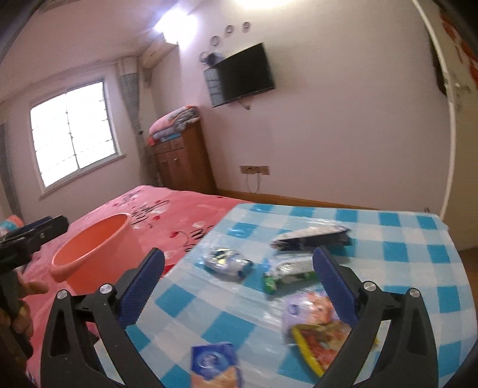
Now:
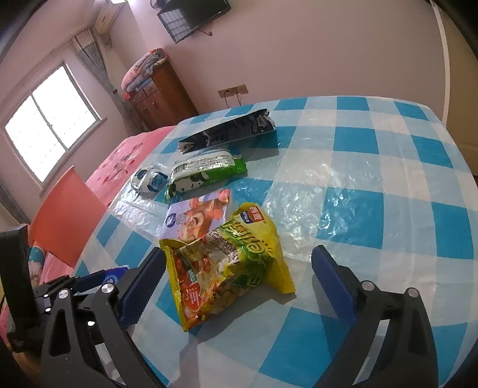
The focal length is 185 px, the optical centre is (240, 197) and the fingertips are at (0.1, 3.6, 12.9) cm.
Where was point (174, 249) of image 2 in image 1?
[305, 330]
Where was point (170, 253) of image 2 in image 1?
[300, 333]
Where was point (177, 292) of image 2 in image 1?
[312, 358]
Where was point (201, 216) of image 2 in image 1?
[323, 307]
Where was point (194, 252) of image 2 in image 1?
[331, 330]
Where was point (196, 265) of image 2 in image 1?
[330, 338]
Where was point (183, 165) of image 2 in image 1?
[286, 264]
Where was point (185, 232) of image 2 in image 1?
[313, 318]
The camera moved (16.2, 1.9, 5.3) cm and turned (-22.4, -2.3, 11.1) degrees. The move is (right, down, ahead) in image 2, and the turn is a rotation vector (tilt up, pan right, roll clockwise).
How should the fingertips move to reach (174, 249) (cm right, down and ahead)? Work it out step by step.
Same point in image 1: (305, 330)
Lens distortion: too large to triangulate
Depth ≈ 15.0 cm
Right of the camera ≈ -5.8 cm
Down from the camera ≈ 4.5 cm
From the fingertips = (right, down, depth) − fingertips = (-5.8, 4.5, 15.0) − (0.1, 3.6, 12.9) = (-5.9, 0.9, 2.1) cm
Between the fingers? no
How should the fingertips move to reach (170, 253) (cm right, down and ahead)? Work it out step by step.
Same point in image 1: (300, 333)
Lens distortion: too large to triangulate
Depth ≈ 15.0 cm
Right of the camera ≈ -6.2 cm
Down from the camera ≈ 5.0 cm
From the fingertips = (right, down, depth) − fingertips = (-6.2, 5.0, 15.0) − (0.1, 3.6, 12.9) = (-6.3, 1.4, 2.1) cm
Between the fingers? no
